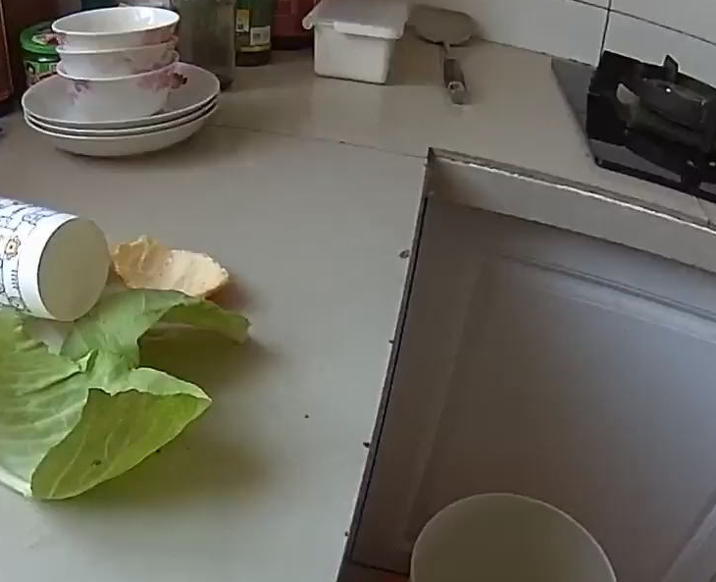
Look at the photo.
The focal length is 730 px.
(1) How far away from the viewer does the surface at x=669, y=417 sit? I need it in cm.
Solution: 87.9
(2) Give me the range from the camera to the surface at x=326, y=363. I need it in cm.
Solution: 41.2
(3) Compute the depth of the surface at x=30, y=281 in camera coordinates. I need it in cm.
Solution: 31.9
